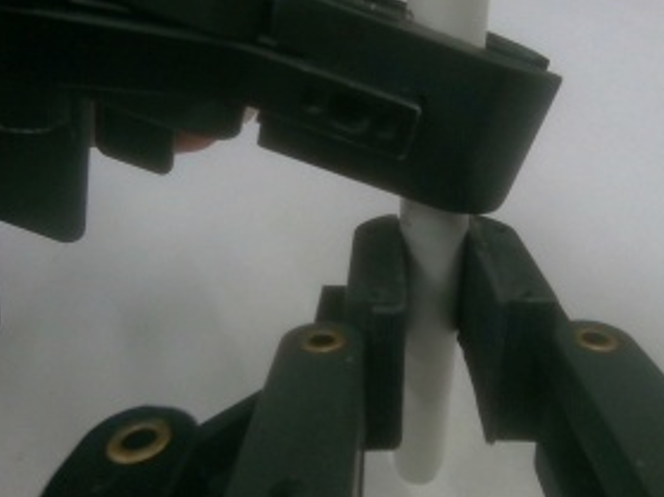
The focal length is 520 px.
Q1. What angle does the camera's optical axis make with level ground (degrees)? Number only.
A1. 45

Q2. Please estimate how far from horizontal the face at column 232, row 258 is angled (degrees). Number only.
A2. 0

